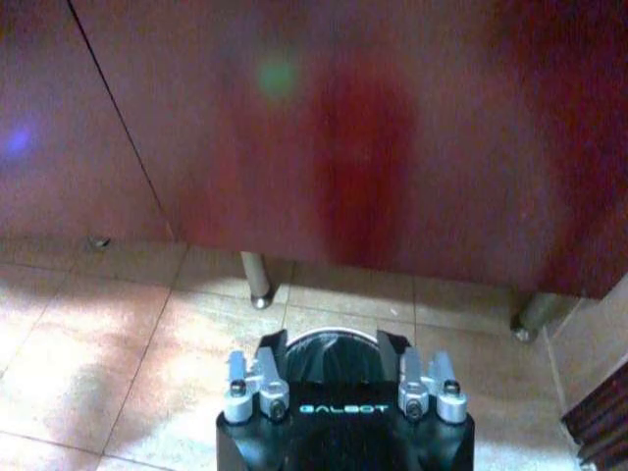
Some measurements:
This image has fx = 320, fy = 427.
The distance separating the surface at column 571, row 346 and the surface at column 204, row 337 is roughly 29.4 inches.
In the real scene, the surface at column 390, row 235 and the surface at column 461, row 290 are separated by 13.3 inches, point to point.
The vector from the surface at column 401, row 326 to the surface at column 415, row 303 has a length of 2.3 inches.
From where the picture was taken, the surface at column 390, row 235 is about 20.2 inches away.
